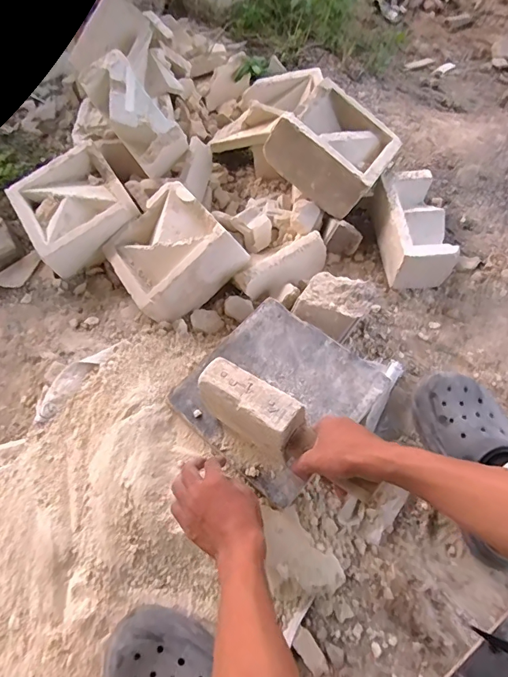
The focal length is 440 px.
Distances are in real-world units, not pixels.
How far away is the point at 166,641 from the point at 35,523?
0.24m

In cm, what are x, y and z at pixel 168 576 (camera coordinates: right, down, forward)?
(-11.1, 31.0, 56.9)

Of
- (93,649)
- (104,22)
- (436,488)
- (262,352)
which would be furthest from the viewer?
(104,22)

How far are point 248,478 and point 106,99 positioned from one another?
0.73m

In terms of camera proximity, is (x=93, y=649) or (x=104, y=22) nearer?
(x=93, y=649)

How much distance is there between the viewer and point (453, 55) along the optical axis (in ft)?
4.84

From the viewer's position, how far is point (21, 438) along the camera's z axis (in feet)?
2.30

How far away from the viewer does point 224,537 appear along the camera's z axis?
47.0 cm

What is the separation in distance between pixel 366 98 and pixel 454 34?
0.83 m

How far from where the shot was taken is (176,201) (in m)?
0.79

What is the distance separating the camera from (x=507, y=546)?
1.143 ft

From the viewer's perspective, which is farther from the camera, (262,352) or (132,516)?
(262,352)

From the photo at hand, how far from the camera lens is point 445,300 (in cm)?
80.2

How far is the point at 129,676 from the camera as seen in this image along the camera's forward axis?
0.47m

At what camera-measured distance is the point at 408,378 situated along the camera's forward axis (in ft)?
2.40

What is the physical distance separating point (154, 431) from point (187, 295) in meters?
0.24

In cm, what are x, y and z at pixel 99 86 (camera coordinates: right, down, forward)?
(-28.5, -46.3, 80.4)

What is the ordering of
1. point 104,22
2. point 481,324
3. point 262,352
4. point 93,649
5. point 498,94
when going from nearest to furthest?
point 93,649 → point 262,352 → point 481,324 → point 104,22 → point 498,94

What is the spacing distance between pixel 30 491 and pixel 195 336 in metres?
0.34

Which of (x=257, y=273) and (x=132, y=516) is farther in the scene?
(x=257, y=273)

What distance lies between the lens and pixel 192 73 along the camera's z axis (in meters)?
1.07

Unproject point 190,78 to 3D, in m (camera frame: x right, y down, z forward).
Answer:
(-0.151, -0.614, 1.032)

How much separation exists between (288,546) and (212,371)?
0.25 m
